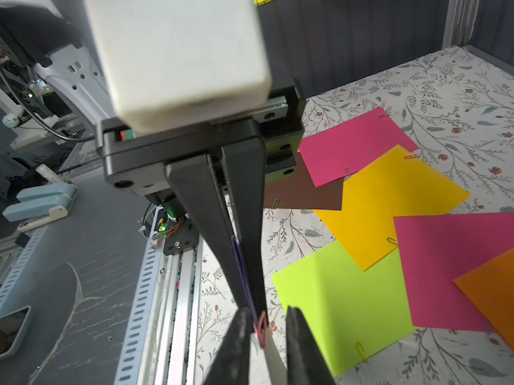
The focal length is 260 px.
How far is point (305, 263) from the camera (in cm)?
40.9
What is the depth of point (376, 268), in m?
0.373
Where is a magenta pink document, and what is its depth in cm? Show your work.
Pixel: (347, 147)
Opposite edges: (306, 166), (399, 128)
Size in pixels = √((399 - 306)² + (166 - 128)²) = 100 px
Physical size ≈ 20.8 cm
Depth = focal length · physical size / size in pixels = 260 · 20.8 / 100 = 54.1 cm
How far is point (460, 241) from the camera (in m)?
0.362
